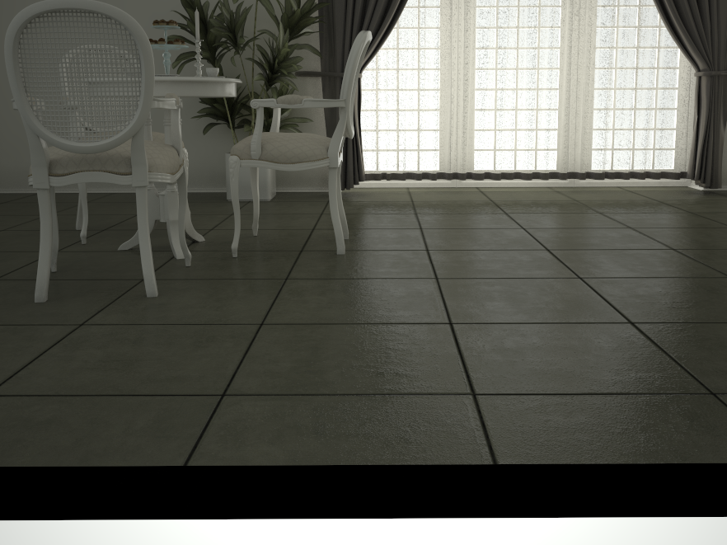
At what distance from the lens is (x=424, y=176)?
5.89 metres

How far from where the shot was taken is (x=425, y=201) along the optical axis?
5299 mm

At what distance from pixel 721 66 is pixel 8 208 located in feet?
17.6

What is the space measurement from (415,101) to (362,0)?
35.2 inches

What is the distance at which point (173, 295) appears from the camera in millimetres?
2761

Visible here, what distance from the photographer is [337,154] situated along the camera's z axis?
11.1 ft

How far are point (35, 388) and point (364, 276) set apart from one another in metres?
1.44

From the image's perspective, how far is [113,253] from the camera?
3539 mm

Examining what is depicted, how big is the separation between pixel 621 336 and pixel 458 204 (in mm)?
3004

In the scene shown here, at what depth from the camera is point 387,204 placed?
514 centimetres

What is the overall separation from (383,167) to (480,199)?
36.7 inches

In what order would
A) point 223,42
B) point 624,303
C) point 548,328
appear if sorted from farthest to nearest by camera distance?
point 223,42, point 624,303, point 548,328

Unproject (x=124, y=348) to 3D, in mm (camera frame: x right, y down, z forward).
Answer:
(-700, 220, 2179)

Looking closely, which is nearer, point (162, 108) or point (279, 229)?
point (162, 108)

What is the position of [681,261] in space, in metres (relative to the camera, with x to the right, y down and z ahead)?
(1.43, -0.05, 3.25)

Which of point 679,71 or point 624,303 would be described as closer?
point 624,303

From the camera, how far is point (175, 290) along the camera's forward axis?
9.29 feet

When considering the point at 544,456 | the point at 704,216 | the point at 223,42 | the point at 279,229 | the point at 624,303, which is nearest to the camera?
the point at 544,456

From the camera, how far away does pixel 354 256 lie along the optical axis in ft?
11.3

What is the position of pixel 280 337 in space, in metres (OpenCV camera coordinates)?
(-0.25, 0.20, 2.26)

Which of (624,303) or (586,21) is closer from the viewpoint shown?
(624,303)

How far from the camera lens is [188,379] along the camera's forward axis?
1932 mm

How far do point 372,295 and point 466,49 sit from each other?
3474 mm
